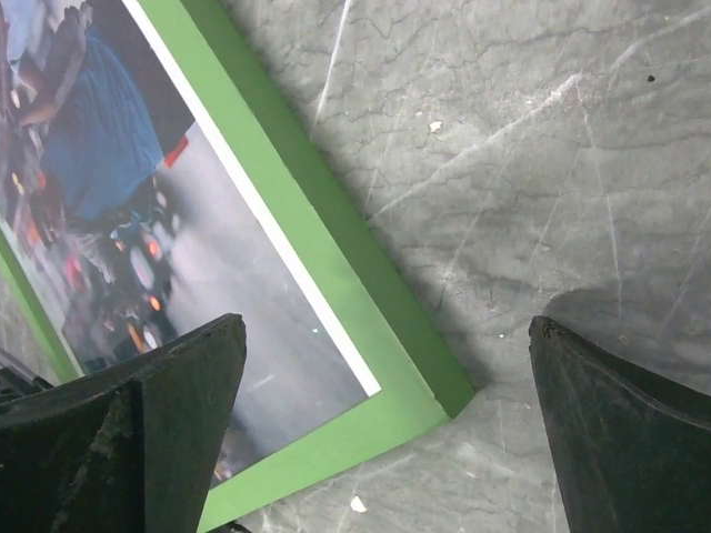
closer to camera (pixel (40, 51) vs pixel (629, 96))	pixel (629, 96)
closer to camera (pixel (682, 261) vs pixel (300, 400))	pixel (682, 261)
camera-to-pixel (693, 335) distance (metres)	0.12
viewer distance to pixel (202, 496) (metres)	0.12
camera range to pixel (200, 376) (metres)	0.12
